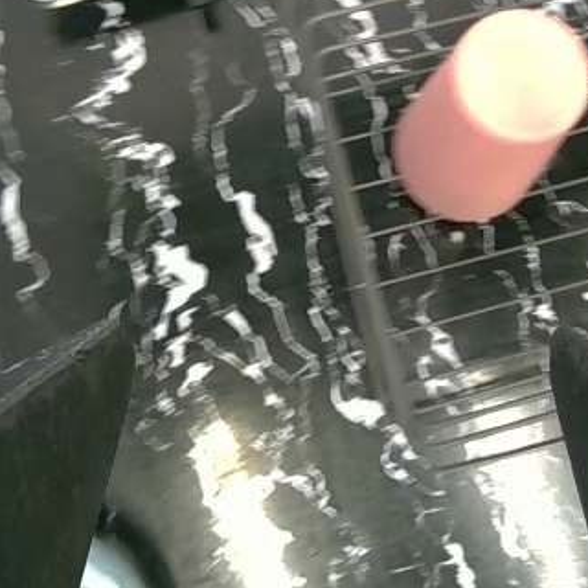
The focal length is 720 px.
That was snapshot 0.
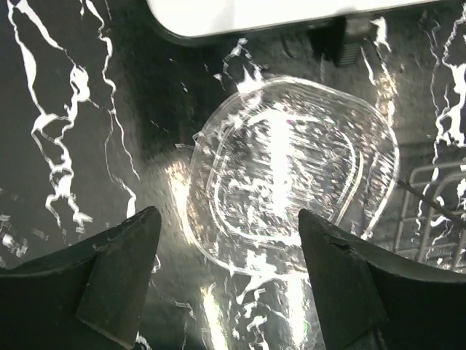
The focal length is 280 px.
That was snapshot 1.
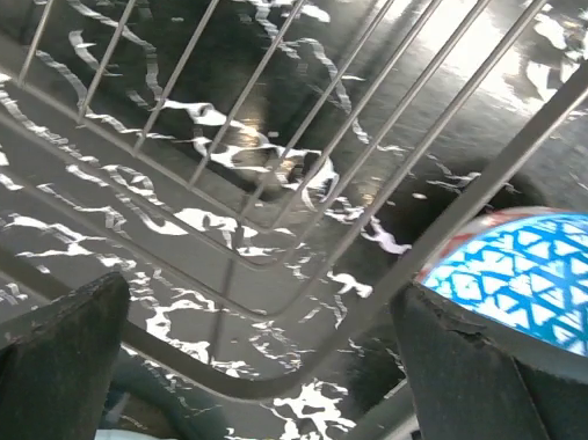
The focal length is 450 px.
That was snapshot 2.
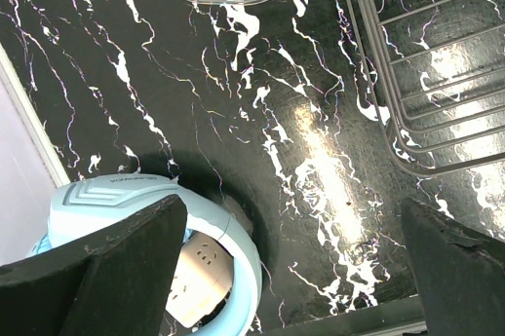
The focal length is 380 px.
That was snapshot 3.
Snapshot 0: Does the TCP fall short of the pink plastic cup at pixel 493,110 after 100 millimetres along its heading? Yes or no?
yes
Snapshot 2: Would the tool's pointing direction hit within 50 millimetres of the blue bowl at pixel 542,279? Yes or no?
no
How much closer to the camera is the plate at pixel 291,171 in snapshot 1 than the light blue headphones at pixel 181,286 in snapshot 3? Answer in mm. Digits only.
117
